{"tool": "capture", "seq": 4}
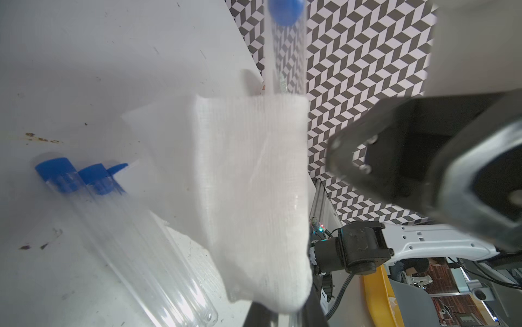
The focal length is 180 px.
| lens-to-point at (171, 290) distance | 0.159 meters |
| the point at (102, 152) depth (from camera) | 0.150 meters |
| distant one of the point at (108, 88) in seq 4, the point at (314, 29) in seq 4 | The point at (314, 29) in seq 4 |
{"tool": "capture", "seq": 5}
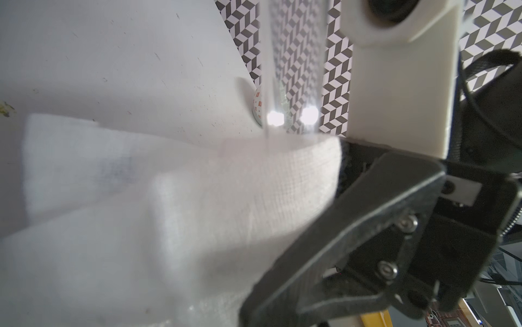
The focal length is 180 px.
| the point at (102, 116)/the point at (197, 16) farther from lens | The point at (197, 16) |
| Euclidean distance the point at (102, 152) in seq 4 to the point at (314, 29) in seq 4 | 0.532 meters |
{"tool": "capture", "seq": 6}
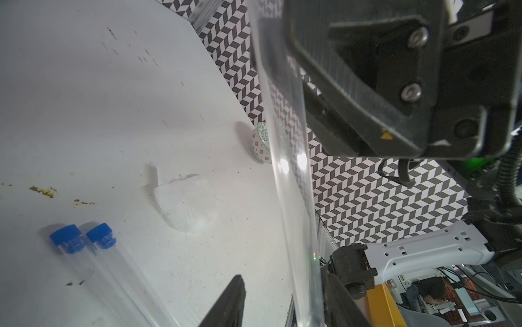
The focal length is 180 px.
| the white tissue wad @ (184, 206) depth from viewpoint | 0.255 meters |
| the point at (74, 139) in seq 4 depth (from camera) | 0.138 meters |
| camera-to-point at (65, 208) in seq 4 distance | 0.123 meters |
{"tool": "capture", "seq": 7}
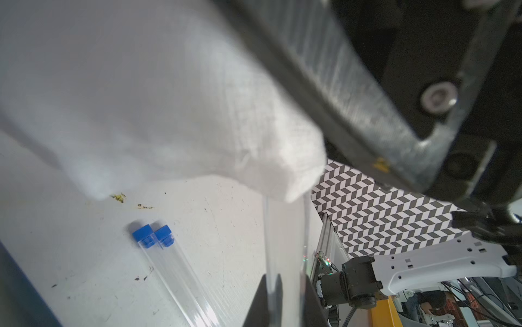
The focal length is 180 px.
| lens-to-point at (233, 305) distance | 0.246 meters |
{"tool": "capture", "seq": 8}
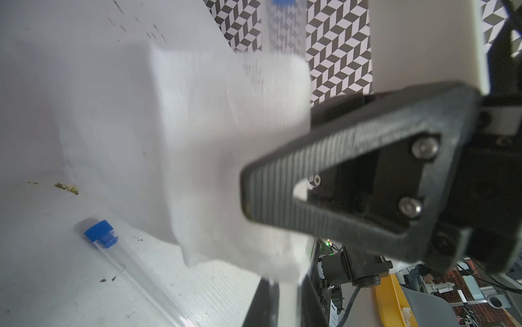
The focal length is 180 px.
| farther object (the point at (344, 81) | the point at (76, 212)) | The point at (344, 81) |
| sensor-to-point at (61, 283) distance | 0.132 meters |
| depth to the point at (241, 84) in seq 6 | 0.616 meters |
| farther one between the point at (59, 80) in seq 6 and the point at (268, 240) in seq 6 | The point at (268, 240) in seq 6 |
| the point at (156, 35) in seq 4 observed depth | 0.238 meters |
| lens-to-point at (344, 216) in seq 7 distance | 0.675 meters |
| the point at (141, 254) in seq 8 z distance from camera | 0.175 meters |
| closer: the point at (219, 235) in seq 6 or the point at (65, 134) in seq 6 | The point at (65, 134) in seq 6 |
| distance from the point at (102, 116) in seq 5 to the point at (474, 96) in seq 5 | 0.286 meters |
